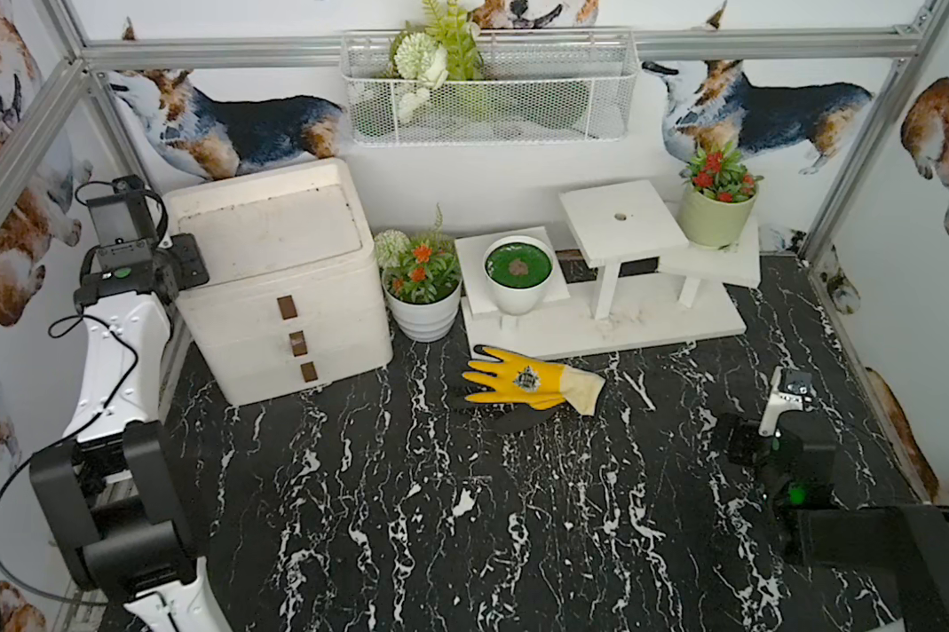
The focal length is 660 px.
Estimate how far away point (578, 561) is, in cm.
88.1
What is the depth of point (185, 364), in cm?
109.8
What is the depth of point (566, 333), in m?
1.119
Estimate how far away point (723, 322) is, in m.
1.136
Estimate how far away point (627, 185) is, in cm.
102.7
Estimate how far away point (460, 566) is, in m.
0.880
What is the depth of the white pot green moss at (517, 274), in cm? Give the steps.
True span: about 11.6 cm
Endpoints: (517, 233), (517, 315)
Span in pixels = 315 - 233 = 82 px
Depth = focal length * true span / span in pixels = 660 * 11.6 / 82 = 93.4 cm
